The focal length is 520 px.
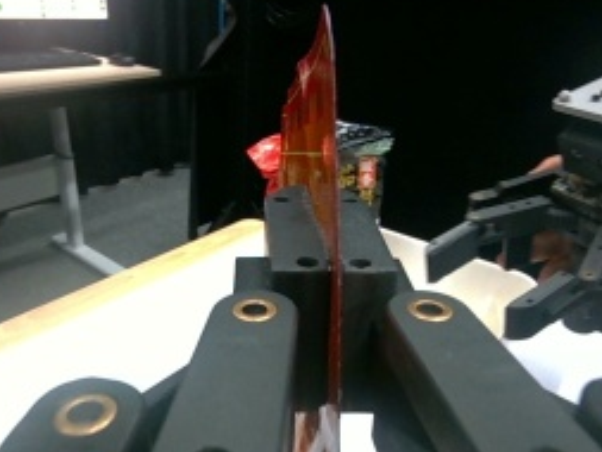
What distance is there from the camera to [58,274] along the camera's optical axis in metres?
1.821

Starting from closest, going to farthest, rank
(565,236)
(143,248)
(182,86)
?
(565,236)
(182,86)
(143,248)

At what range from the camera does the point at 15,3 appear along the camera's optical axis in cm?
158.1

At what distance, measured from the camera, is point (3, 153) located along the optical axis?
2.048 meters

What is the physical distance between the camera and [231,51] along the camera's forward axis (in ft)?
5.021

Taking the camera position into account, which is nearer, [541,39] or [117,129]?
[541,39]

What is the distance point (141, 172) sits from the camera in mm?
2692

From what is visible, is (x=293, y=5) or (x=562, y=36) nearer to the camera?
(x=562, y=36)

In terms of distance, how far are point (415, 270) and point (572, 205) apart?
253 millimetres

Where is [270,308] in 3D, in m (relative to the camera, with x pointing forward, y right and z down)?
(0.080, -0.005, 0.013)

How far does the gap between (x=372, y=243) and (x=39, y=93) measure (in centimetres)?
128.7

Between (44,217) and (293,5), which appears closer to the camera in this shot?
(293,5)

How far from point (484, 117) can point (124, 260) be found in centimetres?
136.9

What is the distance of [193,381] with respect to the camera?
0.061m

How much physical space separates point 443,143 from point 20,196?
1422 mm

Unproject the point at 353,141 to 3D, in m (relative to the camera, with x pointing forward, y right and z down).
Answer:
(0.489, 0.048, -0.078)

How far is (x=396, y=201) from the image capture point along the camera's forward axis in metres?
1.371

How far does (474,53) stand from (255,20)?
24.61 inches

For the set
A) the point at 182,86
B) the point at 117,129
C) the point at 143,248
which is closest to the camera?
the point at 182,86

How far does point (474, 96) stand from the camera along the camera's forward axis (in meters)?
1.175

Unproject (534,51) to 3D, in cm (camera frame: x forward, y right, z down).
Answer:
(106.4, 46.4, -34.7)

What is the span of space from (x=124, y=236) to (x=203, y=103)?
82.0 centimetres

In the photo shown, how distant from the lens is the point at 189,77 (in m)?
1.458
